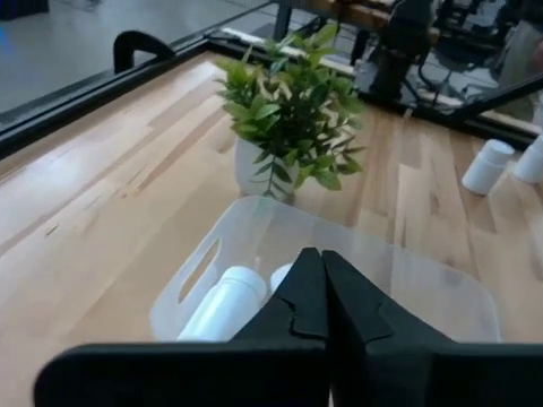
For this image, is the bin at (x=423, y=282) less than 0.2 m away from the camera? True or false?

false

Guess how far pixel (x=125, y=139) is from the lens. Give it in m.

0.453 m

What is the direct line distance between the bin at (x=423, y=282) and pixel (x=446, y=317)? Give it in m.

0.037 m

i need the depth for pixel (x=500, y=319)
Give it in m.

0.337 m

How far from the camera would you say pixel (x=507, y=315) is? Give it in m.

0.342 m

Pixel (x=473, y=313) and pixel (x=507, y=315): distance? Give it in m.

0.046 m

